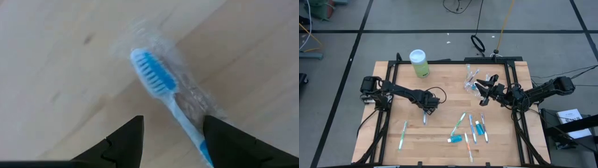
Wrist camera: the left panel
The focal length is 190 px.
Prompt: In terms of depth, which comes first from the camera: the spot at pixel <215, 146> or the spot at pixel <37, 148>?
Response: the spot at pixel <215, 146>

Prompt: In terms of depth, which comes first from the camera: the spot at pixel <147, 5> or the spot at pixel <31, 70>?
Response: the spot at pixel <147, 5>

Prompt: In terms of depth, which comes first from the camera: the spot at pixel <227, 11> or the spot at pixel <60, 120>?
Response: the spot at pixel <227, 11>

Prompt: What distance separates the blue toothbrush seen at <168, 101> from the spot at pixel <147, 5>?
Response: 5.5 centimetres

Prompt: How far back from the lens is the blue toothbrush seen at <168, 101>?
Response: 10.7 centimetres

